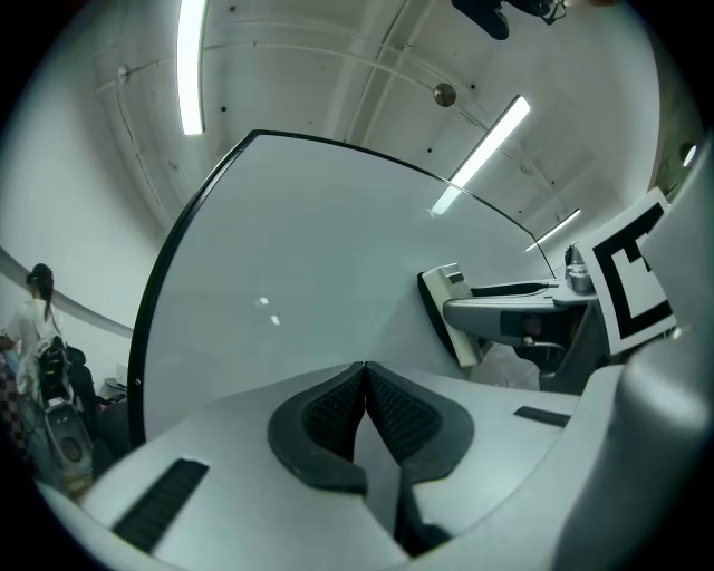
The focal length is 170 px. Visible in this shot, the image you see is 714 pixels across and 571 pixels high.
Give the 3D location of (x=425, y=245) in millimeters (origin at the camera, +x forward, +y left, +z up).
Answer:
(253, -106, 59)

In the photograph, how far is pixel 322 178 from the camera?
0.798 feet

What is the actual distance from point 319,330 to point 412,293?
121 millimetres

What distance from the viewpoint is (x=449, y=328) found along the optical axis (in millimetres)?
152

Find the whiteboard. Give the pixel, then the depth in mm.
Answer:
[300,291], 161 mm

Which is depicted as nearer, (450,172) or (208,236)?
(208,236)

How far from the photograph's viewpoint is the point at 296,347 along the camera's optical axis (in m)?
0.139

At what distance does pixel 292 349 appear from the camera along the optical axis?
13.7 centimetres

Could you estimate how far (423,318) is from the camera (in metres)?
0.196

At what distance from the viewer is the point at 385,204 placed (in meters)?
0.265

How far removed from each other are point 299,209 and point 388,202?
15.1 cm

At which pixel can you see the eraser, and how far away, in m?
[440, 290], 0.165 m

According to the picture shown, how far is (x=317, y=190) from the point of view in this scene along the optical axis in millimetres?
228

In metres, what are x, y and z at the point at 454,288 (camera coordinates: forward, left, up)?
(0.162, -0.100, -0.006)

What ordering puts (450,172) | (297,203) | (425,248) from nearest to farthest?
(297,203) < (425,248) < (450,172)

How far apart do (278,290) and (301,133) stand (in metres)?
2.080

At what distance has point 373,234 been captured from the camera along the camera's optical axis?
22.6 cm

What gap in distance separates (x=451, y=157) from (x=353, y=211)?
2.612 m

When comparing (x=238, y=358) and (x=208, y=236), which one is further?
(x=208, y=236)
